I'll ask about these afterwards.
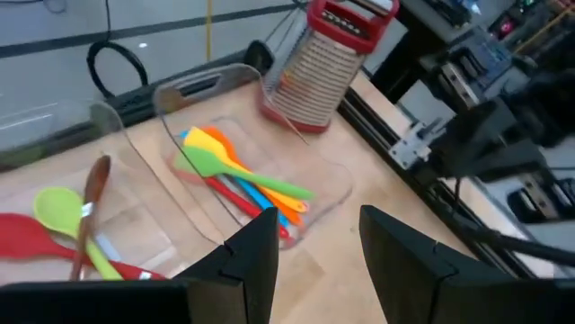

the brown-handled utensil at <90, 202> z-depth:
323mm.
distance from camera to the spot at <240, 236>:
80mm.
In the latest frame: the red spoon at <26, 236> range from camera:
299mm.
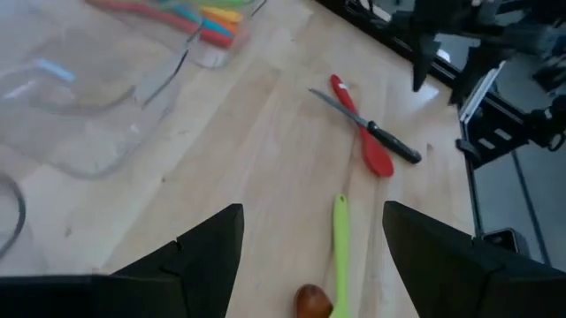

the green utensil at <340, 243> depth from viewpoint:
310mm.
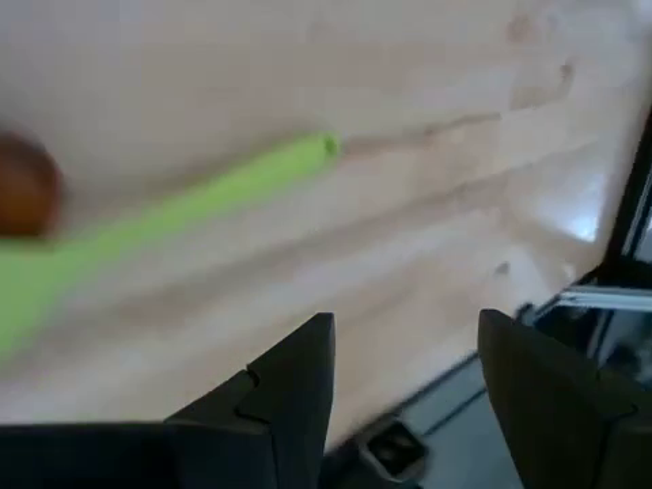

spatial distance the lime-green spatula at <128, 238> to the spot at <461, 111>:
210mm.
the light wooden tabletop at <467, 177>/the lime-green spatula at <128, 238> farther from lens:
The light wooden tabletop.
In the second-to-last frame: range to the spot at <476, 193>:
487mm.
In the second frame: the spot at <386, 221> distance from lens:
105mm.
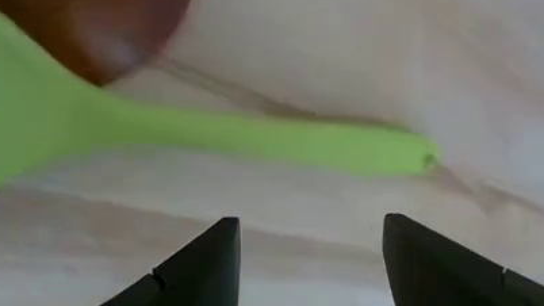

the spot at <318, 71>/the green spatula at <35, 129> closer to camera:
The green spatula at <35, 129>.
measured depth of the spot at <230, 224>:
100mm.
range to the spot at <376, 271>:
217mm.
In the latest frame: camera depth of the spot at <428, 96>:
171mm.
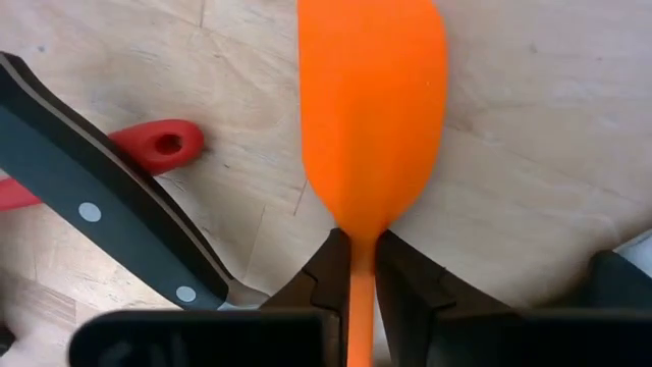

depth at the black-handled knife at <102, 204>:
81mm.
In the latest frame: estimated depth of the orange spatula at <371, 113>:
80mm.
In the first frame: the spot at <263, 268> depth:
77mm.
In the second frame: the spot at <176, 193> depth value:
278mm.
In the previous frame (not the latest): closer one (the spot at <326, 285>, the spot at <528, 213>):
The spot at <326, 285>.
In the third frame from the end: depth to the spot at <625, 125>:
441mm.
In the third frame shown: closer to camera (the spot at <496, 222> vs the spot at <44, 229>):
The spot at <44, 229>.
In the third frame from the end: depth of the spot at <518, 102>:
310mm.
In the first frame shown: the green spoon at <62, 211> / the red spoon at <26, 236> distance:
37mm.
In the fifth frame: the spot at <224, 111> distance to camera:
87mm.
